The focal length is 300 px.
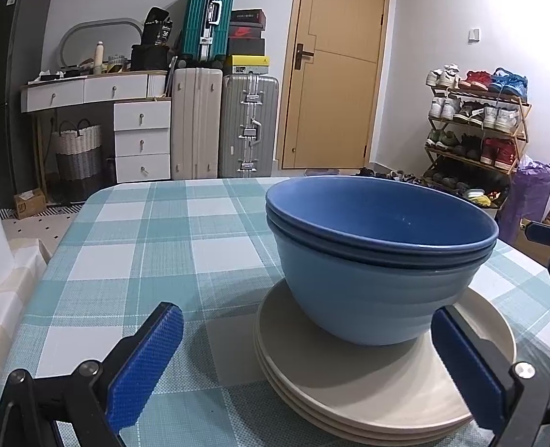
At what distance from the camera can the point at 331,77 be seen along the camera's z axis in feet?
8.430

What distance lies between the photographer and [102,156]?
6.143 ft

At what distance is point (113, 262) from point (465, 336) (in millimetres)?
398

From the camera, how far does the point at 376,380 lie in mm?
205

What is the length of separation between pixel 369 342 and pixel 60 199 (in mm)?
2258

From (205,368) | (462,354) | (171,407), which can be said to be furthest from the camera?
(205,368)

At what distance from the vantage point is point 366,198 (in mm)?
309

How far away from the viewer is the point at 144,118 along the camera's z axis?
5.704ft

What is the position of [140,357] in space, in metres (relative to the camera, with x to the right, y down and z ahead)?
(-0.041, 0.040, 0.077)

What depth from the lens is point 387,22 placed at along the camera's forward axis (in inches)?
97.65

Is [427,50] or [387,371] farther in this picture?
[427,50]

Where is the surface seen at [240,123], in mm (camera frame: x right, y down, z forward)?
(-252, -690, 1986)

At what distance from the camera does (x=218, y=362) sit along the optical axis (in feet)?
0.783

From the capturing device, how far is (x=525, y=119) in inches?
56.47

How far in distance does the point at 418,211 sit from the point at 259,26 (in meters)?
2.182

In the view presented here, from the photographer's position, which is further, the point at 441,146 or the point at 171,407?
the point at 441,146

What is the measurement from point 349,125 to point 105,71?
7.602 ft

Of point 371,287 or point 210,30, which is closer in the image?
point 371,287

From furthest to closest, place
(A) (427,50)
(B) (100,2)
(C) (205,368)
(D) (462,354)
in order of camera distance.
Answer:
1. (A) (427,50)
2. (B) (100,2)
3. (C) (205,368)
4. (D) (462,354)

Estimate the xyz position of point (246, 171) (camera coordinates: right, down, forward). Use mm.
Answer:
(-213, -378, 2159)

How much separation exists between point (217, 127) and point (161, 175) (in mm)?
512

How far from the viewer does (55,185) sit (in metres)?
1.782

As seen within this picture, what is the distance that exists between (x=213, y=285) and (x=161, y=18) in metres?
2.050
